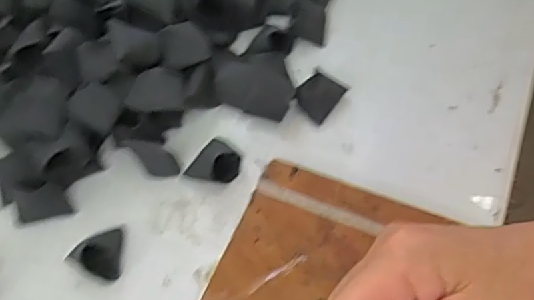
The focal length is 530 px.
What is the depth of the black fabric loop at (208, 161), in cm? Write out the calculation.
Edge pixels: (223, 140), (191, 179)
Actual size ≈ 4.0 cm
Size in pixels = √((223 − 191)² + (179 − 140)²) = 50 px
Depth = focal length × actual size / size in pixels = 530 × 4.0 / 50 = 42.4 cm
